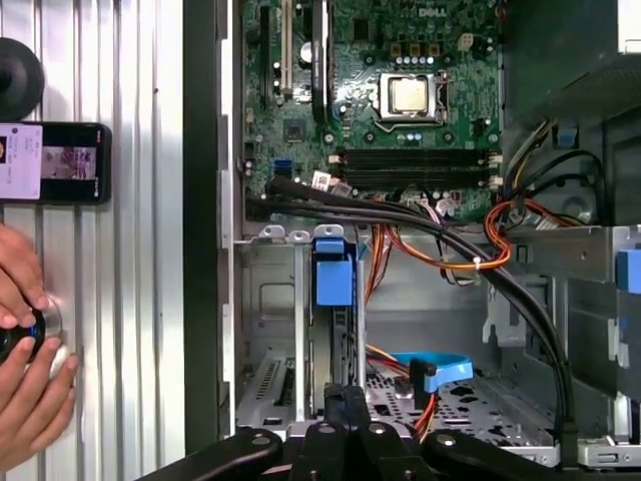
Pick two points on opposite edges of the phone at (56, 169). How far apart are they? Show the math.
Actual span ≈ 7.9 cm
Edge pixels: (56, 122), (56, 203)
Apparent span = 203 - 122 = 81 px
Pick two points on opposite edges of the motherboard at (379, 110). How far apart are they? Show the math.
Actual span ≈ 24.6 cm
Edge pixels: (244, 110), (500, 110)
Apparent span = 500 - 244 = 256 px
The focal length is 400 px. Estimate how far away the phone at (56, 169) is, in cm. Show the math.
Depth = focal length · actual span / apparent span = 400 · 7.9 / 81 = 39.0 cm
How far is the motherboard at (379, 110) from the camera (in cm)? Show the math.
Depth = focal length · actual span / apparent span = 400 · 24.6 / 256 = 38.4 cm
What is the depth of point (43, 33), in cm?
39.6
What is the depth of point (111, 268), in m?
0.396
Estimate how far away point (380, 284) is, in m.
0.394
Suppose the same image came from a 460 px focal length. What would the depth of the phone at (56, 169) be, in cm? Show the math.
Depth = focal length · actual span / apparent span = 460 · 7.9 / 81 = 44.9 cm
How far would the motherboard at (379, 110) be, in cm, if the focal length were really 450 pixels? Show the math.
Depth = focal length · actual span / apparent span = 450 · 24.6 / 256 = 43.2 cm
